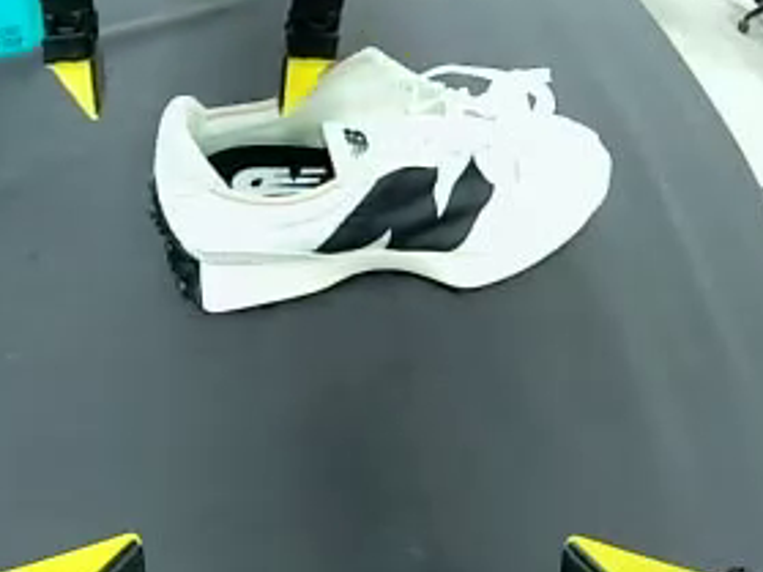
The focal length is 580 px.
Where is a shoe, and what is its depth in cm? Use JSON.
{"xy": [400, 171], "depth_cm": 28.3}
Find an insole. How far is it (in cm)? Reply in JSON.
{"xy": [261, 171], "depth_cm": 32.1}
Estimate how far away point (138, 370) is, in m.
0.31
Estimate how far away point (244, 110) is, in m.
0.30
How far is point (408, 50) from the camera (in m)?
0.46
